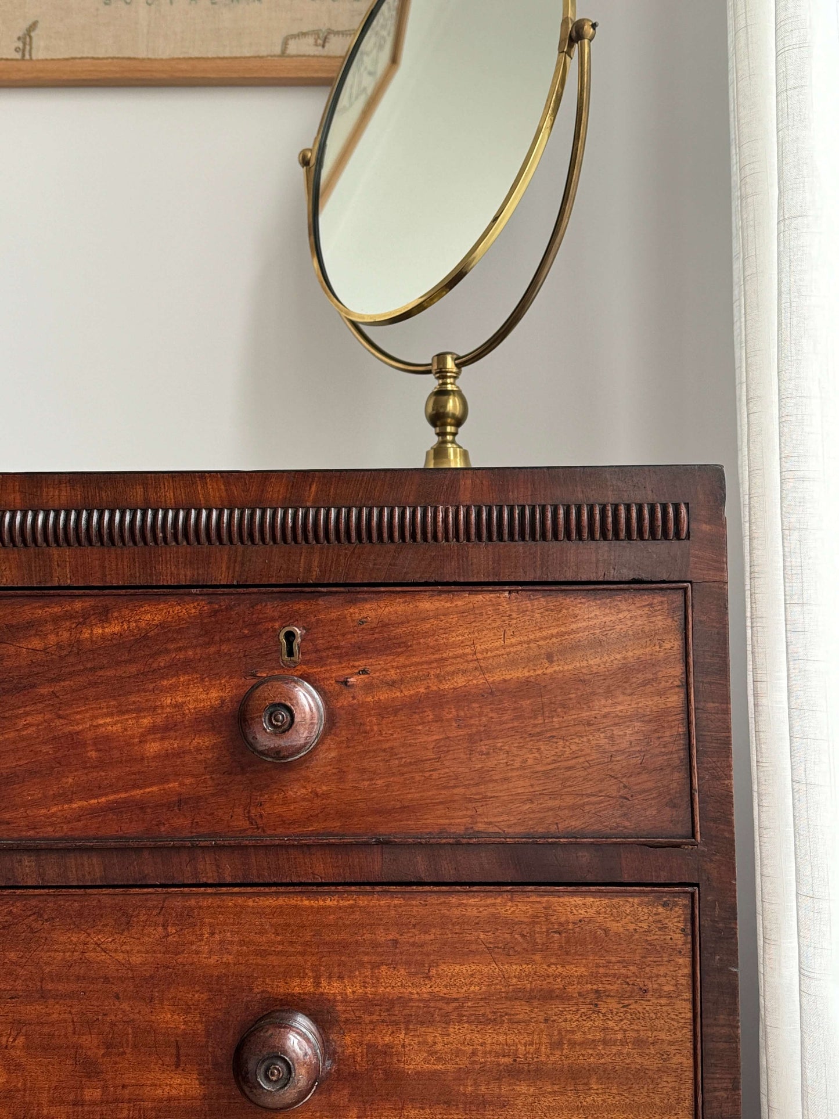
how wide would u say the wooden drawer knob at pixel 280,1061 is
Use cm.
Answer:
4.6
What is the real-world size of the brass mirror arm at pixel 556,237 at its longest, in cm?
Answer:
25.1
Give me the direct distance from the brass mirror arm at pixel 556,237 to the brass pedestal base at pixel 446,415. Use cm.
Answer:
14.6
